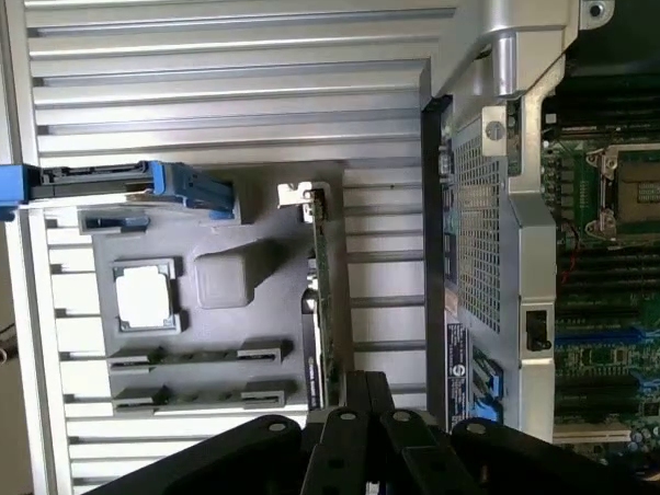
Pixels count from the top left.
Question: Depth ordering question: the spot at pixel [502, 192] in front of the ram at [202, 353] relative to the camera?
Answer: Yes.

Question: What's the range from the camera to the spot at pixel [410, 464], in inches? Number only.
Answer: 3.3

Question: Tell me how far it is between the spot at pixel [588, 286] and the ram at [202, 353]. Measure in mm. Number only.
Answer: 329

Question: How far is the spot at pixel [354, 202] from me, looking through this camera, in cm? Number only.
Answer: 37.1

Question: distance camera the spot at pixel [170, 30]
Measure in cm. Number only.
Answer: 36.7

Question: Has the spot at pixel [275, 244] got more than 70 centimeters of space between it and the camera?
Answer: No.

